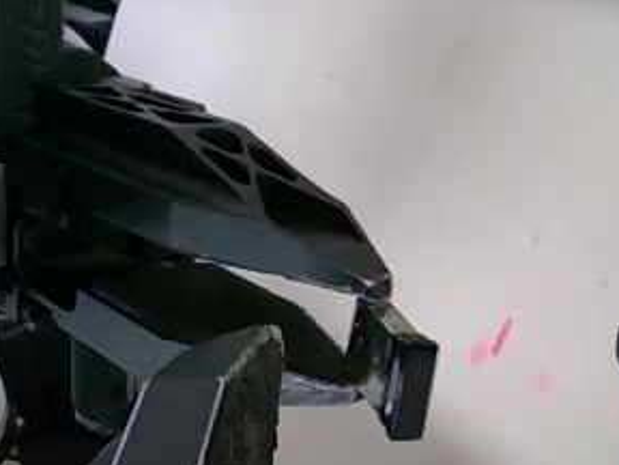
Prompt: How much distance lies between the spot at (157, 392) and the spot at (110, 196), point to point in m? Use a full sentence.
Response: The spot at (157, 392) and the spot at (110, 196) are 0.063m apart.

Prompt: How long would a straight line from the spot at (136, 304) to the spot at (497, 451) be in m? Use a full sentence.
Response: The vector from the spot at (136, 304) to the spot at (497, 451) has a length of 0.147m.

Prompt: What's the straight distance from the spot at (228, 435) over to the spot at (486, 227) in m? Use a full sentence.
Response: As the crow flies, the spot at (228, 435) to the spot at (486, 227) is 0.200m.

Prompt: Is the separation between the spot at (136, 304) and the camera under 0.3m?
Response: Yes.

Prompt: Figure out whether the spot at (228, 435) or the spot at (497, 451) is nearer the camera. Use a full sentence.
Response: In the comparison between the spot at (497, 451) and the spot at (228, 435), the closer to the camera is the spot at (228, 435).

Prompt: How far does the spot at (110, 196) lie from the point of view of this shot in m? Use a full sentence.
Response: The spot at (110, 196) has a depth from the camera of 0.132m.

